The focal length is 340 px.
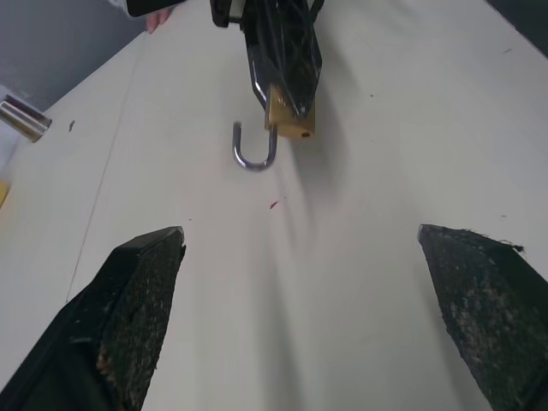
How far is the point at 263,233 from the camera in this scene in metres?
0.203

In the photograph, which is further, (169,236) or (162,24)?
(162,24)

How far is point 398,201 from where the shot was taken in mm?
164

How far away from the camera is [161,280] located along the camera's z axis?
0.083 metres

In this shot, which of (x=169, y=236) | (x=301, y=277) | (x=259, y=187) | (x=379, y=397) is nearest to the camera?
(x=169, y=236)

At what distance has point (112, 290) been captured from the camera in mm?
64

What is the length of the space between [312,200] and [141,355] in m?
0.139

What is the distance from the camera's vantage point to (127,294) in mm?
64

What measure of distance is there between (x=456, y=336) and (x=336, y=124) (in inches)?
6.15

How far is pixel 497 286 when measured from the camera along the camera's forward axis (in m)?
0.068

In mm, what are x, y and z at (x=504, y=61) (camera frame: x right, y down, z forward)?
(121, -77, 175)

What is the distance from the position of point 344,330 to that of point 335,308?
0.011 m

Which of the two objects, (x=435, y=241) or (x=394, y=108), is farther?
(x=394, y=108)

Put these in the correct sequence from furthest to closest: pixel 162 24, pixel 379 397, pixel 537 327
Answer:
pixel 162 24 → pixel 379 397 → pixel 537 327

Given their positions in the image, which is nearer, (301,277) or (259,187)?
(301,277)

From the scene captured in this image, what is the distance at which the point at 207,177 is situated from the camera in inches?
10.25

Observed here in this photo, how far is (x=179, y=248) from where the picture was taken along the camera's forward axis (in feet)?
0.319

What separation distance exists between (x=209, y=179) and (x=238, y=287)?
98 mm

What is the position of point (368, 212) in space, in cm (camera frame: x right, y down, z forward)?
(4.8, 0.3, 17.0)

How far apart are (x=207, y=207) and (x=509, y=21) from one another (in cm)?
21.5

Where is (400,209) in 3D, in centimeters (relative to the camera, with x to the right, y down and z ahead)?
(6.0, 0.1, 16.2)

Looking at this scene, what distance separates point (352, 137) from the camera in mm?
201

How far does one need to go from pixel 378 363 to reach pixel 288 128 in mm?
108
